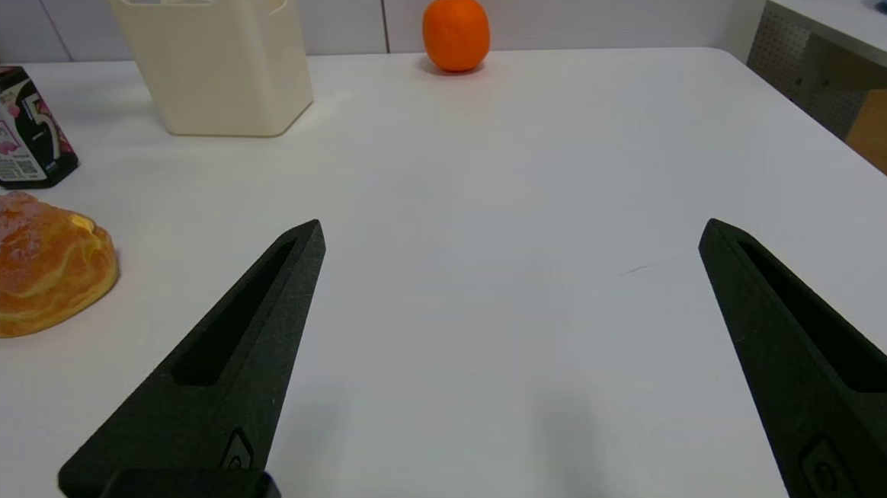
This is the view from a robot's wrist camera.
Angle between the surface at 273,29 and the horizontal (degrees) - 86 degrees
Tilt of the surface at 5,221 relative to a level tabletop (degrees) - 6 degrees
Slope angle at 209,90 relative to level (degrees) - 86 degrees
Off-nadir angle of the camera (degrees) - 51 degrees
